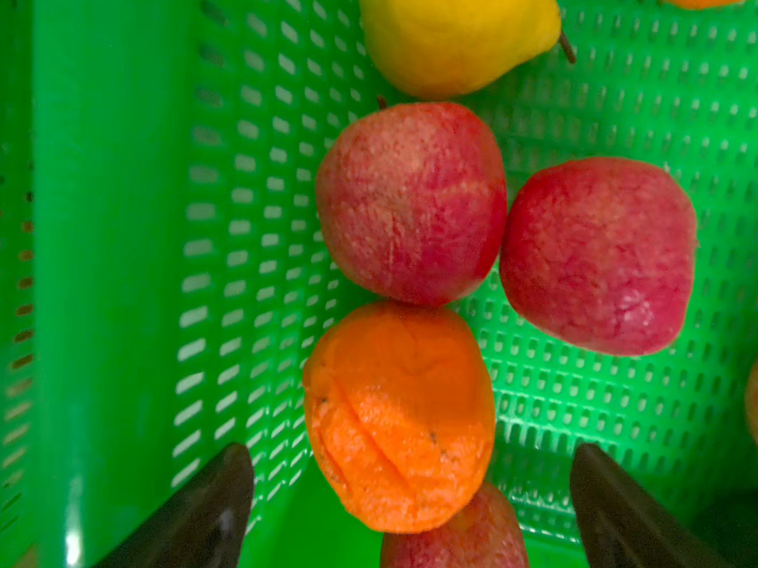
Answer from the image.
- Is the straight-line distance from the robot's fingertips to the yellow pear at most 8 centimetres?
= No
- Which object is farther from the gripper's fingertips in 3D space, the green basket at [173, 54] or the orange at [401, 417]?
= green basket
